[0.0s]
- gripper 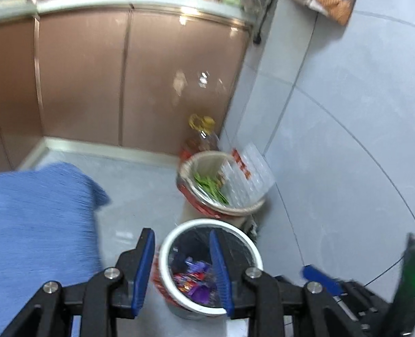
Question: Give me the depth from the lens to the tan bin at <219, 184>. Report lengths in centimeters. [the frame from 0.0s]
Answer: 73.3 cm, roughly.

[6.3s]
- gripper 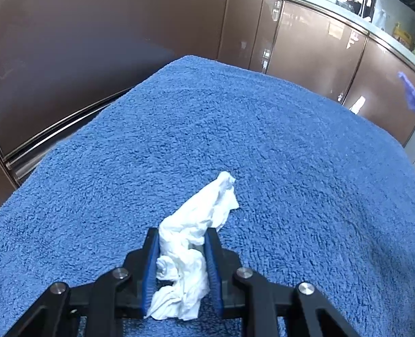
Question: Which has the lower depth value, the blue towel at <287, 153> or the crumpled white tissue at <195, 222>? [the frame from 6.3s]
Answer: It's the crumpled white tissue.

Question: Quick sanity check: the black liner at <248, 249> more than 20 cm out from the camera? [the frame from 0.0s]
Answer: yep

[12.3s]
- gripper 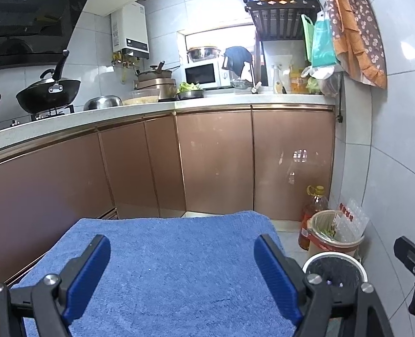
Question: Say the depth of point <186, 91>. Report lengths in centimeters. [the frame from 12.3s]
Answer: 142.0 cm from the camera.

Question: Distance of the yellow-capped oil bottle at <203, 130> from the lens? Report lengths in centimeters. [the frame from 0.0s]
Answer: Somewhere near 80.6 cm.

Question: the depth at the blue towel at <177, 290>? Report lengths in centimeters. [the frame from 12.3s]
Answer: About 32.4 cm from the camera.

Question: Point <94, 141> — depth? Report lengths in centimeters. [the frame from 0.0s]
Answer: I'd say 92.5 cm.

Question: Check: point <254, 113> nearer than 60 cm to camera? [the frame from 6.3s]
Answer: yep

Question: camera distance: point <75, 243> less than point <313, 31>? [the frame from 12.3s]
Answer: yep

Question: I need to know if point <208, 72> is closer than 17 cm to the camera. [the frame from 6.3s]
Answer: nope

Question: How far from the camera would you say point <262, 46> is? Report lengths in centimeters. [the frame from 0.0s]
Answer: That's 56.4 cm.

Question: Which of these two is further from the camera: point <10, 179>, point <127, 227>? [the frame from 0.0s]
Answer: Point <127, 227> is the more distant one.

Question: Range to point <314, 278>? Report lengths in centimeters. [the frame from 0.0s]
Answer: It's roughly 19.4 cm from the lens.

